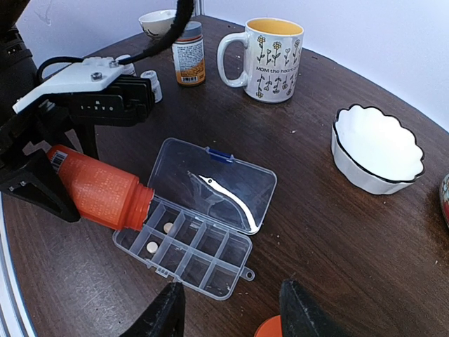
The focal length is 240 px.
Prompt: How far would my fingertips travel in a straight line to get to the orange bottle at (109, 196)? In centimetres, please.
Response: 12.9 centimetres

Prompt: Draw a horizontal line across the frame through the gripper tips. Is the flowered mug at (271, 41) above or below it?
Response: above

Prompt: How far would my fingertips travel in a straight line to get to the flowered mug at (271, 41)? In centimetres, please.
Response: 29.7 centimetres

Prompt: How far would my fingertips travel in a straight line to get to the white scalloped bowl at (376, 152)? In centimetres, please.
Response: 30.1 centimetres

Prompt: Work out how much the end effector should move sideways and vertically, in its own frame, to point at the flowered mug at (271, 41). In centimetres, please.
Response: 5.5 centimetres right and 12.6 centimetres up

